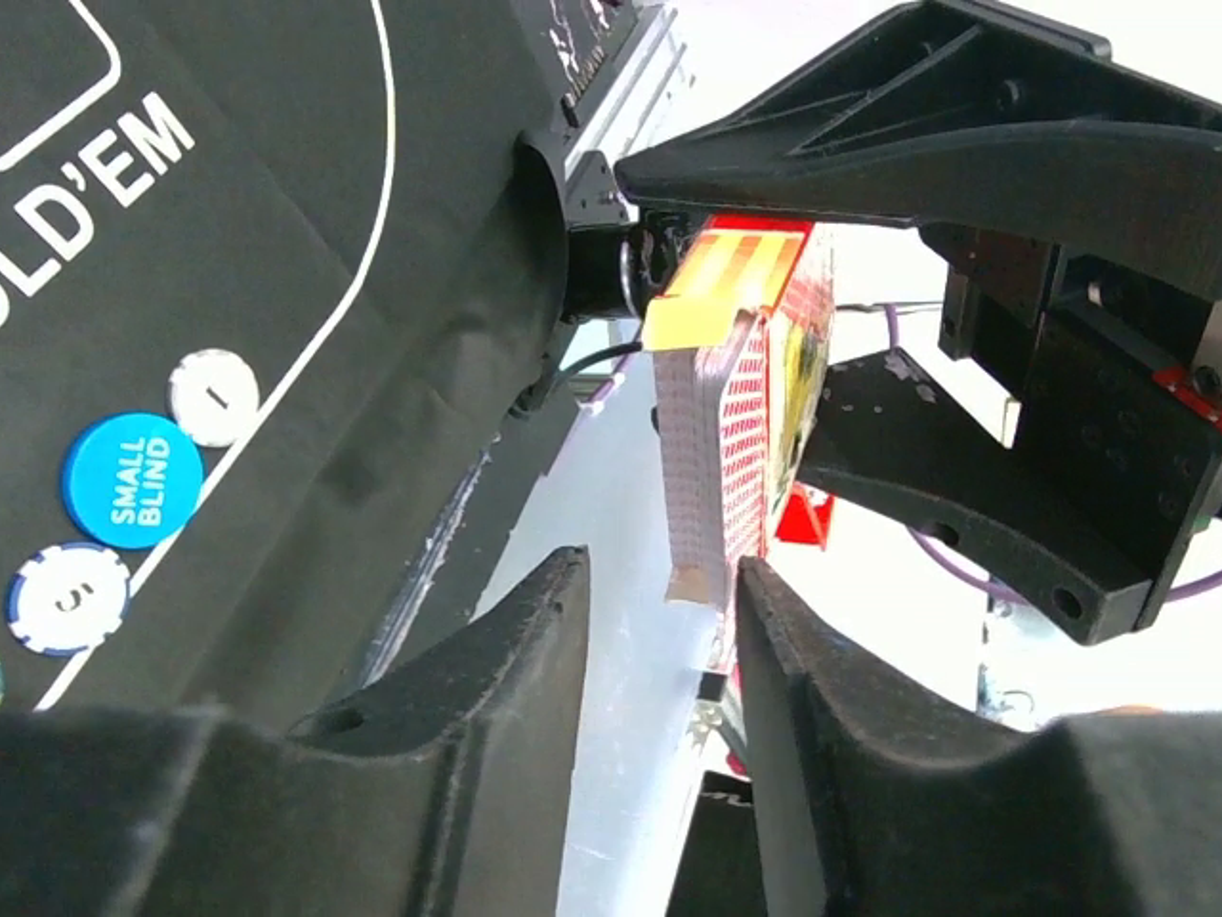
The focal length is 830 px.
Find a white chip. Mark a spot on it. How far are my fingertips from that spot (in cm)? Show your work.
Where the fingertips would meet: pixel (657, 564), depth ~ 14.9 cm
White chip: pixel (216, 396), depth ~ 33.3 cm
Forward = object depth - fingertip depth = 33.3 - 14.9 = 18.4 cm
Right of the fingertips ~ -18.2 cm
Down from the fingertips ~ -4.6 cm
Total distance = sqrt(forward**2 + right**2 + down**2) = sqrt(18.4**2 + (-18.2)**2 + (-4.6)**2) = 26.3 cm
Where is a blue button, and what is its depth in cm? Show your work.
Location: (130, 476)
Edges: (133, 413), (133, 549)
Apparent size = 549 - 413 = 136 px
Real size ~ 5.0 cm
Depth = focal length * real size / apparent size = 830 * 5.0 / 136 = 30.5 cm
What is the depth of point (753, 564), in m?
0.136
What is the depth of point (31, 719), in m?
0.034
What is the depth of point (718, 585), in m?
0.155
